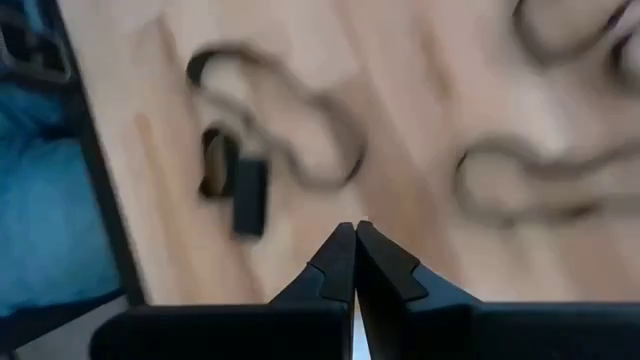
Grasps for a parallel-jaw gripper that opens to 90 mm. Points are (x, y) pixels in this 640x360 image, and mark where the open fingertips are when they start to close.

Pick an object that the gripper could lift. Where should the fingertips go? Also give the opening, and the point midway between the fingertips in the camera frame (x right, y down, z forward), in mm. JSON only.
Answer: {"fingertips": [[193, 176], [281, 182]], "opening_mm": 71, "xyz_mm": [-66, 0, 238]}

